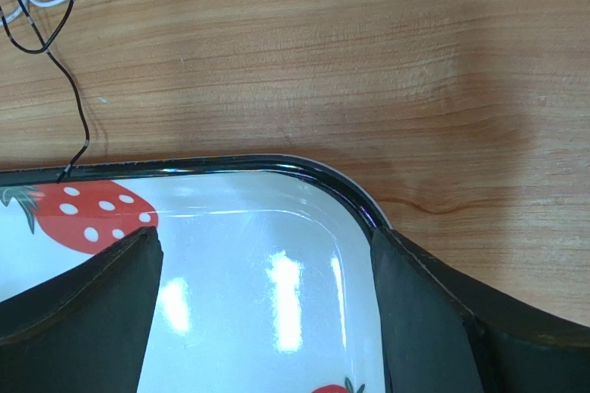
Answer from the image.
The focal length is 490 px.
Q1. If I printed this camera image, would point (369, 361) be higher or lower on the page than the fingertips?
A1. Lower

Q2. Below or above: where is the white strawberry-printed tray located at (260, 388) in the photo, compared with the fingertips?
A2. Below

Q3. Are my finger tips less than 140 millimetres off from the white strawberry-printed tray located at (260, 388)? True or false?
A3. True

